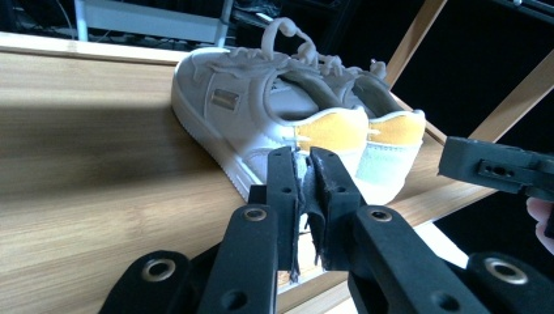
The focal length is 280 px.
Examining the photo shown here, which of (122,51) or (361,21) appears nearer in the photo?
(122,51)

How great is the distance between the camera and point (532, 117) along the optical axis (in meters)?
0.843

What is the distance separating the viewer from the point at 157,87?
215 millimetres

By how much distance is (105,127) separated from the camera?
0.167m

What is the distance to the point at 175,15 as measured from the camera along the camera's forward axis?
1.644 metres

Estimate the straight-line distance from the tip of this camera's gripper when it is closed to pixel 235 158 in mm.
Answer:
50

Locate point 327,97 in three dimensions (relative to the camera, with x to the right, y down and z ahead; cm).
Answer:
(2.9, -3.3, 15.8)

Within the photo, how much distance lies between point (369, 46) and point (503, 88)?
595 millimetres

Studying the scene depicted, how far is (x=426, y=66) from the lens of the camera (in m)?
1.084

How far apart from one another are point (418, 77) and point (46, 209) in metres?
1.242

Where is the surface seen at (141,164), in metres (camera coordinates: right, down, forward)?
(-0.074, 0.004, 0.156)

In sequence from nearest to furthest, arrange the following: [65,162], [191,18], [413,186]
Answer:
[65,162]
[413,186]
[191,18]

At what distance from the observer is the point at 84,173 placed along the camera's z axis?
0.139 meters

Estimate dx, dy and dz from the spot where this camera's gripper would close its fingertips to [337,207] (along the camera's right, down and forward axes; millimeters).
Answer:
(6, 7, -38)

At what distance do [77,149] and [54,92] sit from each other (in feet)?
0.180

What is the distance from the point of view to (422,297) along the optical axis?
4.9 cm

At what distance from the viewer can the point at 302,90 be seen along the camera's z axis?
0.157m

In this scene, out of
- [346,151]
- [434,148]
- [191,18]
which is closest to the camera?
[346,151]

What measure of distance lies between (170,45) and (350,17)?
135.2cm

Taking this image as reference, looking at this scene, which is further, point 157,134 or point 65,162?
point 157,134

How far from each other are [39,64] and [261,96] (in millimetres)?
163

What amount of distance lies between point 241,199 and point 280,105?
0.058 meters

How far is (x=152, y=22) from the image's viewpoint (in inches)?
64.34

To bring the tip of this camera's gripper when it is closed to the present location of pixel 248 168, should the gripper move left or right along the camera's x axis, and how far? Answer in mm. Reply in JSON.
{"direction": "left", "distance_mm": 24}

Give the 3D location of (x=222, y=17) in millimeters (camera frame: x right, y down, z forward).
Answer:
(-308, -809, 1643)

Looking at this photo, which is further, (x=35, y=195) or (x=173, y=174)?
(x=173, y=174)

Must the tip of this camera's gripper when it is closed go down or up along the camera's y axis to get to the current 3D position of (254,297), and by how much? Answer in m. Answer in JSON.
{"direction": "down", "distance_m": 0.019}
